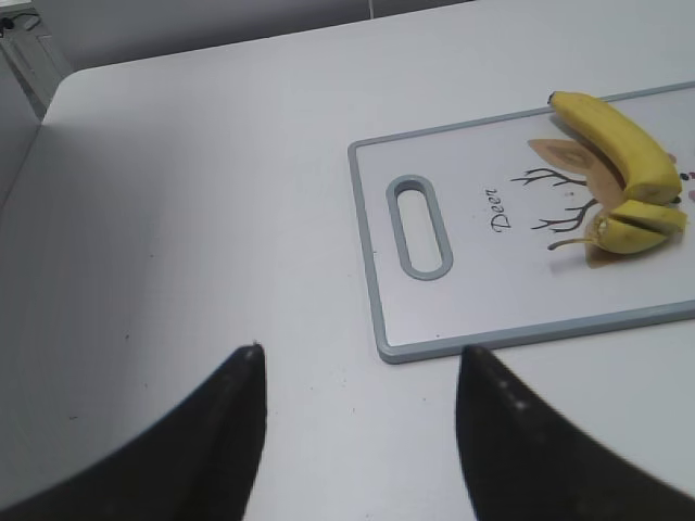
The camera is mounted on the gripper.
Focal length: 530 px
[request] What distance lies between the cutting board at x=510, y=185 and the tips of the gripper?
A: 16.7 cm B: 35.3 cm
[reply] B
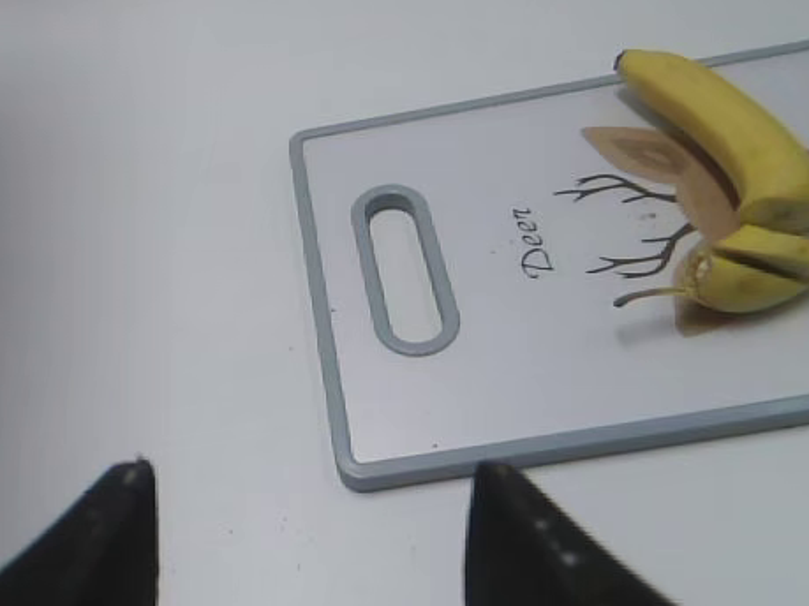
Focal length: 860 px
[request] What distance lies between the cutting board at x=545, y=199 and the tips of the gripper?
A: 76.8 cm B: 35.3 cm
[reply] B
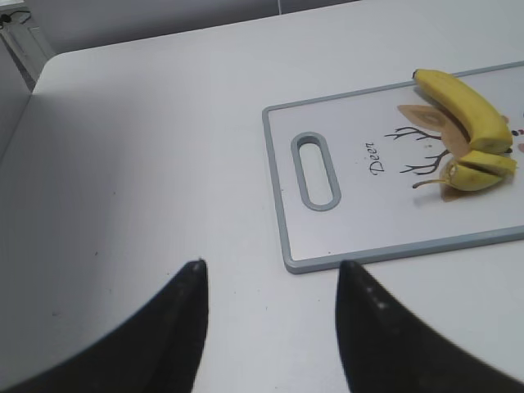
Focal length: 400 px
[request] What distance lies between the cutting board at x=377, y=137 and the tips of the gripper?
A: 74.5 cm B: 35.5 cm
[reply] B
